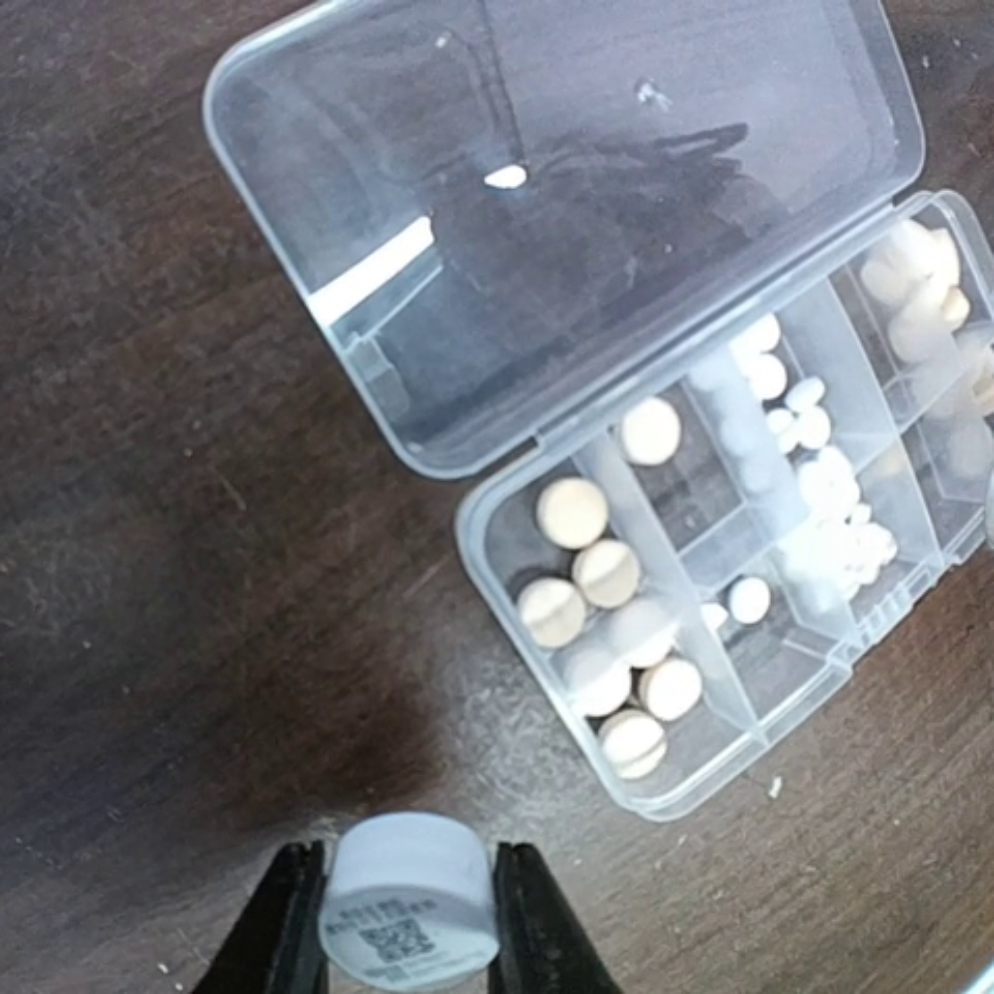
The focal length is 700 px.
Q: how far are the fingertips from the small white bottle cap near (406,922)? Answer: ~0.016 meters
